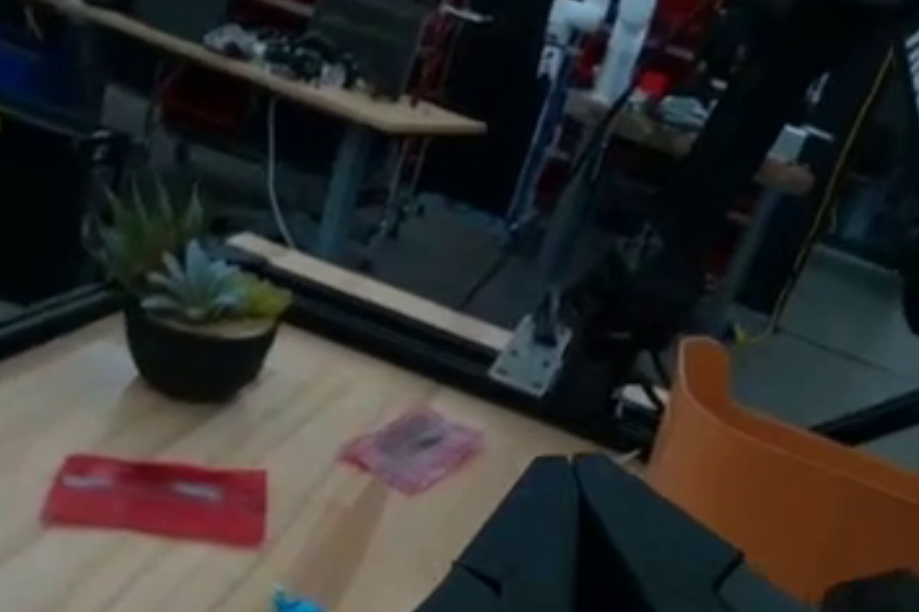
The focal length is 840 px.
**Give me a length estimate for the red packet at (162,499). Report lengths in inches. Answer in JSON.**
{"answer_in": 4.4}

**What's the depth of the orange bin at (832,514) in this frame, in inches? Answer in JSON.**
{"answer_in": 18.9}

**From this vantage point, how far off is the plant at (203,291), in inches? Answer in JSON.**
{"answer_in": 20.5}

